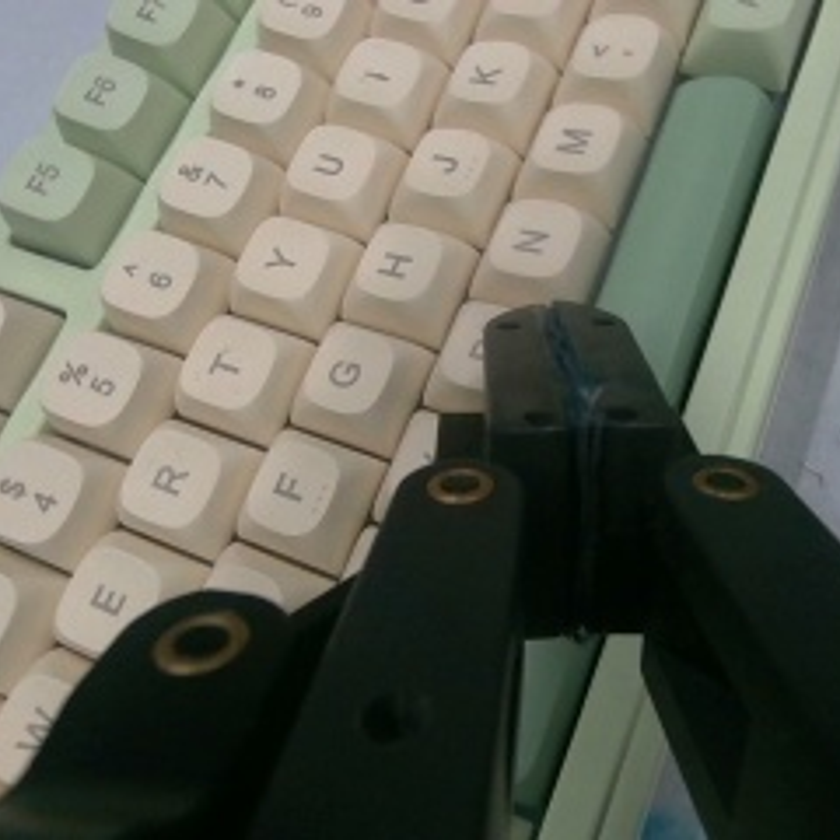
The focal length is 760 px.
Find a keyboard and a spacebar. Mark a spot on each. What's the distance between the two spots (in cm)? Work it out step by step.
Keyboard: pixel (323, 176), depth: about 12.5 cm
Spacebar: pixel (687, 211), depth: about 11.4 cm
Gap across the image: about 5.8 cm
Depth gap = 12.5 - 11.4 = 1.1 cm
Distance = sqrt(gap across the image^2 + depth gap^2) = sqrt(5.8^2 + 1.1^2) = 5.9 cm
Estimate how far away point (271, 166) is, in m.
0.128
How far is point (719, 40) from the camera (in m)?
0.123
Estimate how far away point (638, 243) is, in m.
0.114
